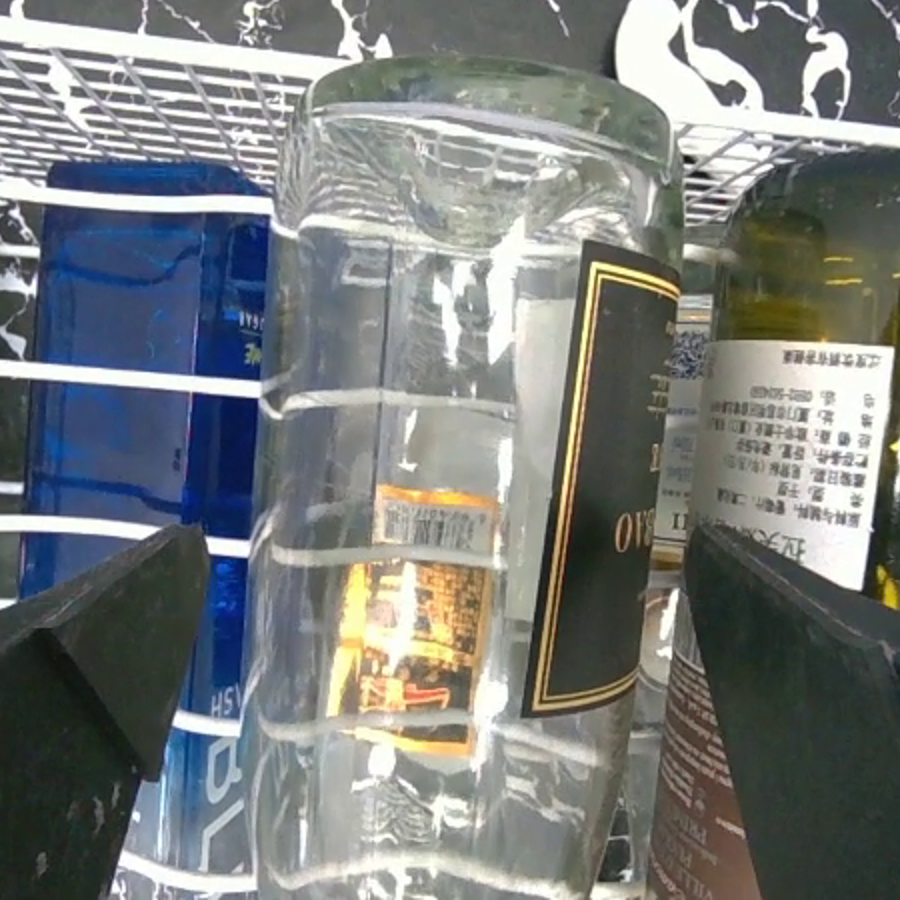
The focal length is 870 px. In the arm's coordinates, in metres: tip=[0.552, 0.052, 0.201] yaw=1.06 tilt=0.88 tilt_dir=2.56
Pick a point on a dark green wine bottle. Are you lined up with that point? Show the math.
Dark green wine bottle: at (893, 391)
Spot straight below the gripper: (444, 539)
Error right in the picture ~ 0.083 m
Error up in the picture ~ 0.025 m
Picture right, in the arm's axes = (cos(yaw), sin(yaw)) = (cos(1.06), sin(1.06)) = (0.489, 0.872)
Picture up, in the arm's axes = (-sin(yaw), cos(yaw)) = (-0.872, 0.489)
Move = error right * picture right + error up * picture up = 0.083 * (0.489, 0.872) + 0.025 * (-0.872, 0.489) = (0.019, 0.085) m
Goal = tip + move = (0.552, 0.052) + (0.019, 0.085) = (0.571, 0.137) m
Distance to move = sqrt(0.019**2 + 0.085**2) = 0.087 m
Lined up (within 0.02 m)? 0.087 >= 0.02, so no
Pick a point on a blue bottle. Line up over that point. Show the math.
Blue bottle: at (151, 281)
Spot straight below the gripper: (444, 539)
Error right in the picture ~ -0.074 m
Error up in the picture ~ 0.062 m
Picture right, in the arm's axes = (cos(yaw), sin(yaw)) = (cos(1.06), sin(1.06)) = (0.489, 0.872)
Picture up, in the arm's axes = (-sin(yaw), cos(yaw)) = (-0.872, 0.489)
Move = error right * picture right + error up * picture up = -0.074 * (0.489, 0.872) + 0.062 * (-0.872, 0.489) = (-0.090, -0.034) m
Goal = tip + move = (0.552, 0.052) + (-0.090, -0.034) = (0.462, 0.018) m
Distance to move = sqrt((-0.090)**2 + (-0.034)**2) = 0.096 m
Lined up before the move (within 0.02 m)? 0.096 >= 0.02, so no
